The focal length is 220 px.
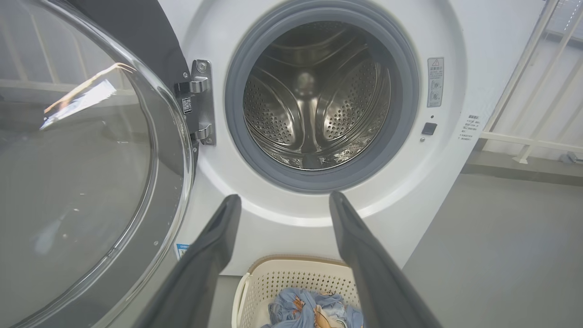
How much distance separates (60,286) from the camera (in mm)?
217

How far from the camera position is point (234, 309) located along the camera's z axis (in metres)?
0.375

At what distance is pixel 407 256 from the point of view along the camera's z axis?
55.2 centimetres

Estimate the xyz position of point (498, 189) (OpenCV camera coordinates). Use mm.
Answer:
(1078, 165, 1126)

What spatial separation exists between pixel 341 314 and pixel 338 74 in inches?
23.97

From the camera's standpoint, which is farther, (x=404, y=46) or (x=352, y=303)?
(x=352, y=303)

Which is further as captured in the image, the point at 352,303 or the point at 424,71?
the point at 352,303

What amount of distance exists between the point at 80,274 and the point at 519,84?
5.443ft

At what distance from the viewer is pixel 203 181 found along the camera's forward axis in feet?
1.375

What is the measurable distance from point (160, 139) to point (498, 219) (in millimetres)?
1251

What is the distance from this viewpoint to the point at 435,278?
0.644 meters

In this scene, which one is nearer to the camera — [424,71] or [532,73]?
[424,71]

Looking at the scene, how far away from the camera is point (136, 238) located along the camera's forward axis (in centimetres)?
27.9

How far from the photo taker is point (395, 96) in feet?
1.272

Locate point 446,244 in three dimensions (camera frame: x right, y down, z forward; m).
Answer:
(0.543, 0.303, 0.768)

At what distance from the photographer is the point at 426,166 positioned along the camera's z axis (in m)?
0.430

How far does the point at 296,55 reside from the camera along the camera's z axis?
0.625 meters

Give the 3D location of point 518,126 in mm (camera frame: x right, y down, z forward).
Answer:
(1233, -167, 1164)

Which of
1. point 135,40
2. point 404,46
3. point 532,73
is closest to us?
point 135,40

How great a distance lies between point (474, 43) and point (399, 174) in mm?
245

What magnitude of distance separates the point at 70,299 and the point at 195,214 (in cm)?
23.8

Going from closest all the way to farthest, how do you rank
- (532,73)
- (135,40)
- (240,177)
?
1. (135,40)
2. (240,177)
3. (532,73)

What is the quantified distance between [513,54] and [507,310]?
0.665m
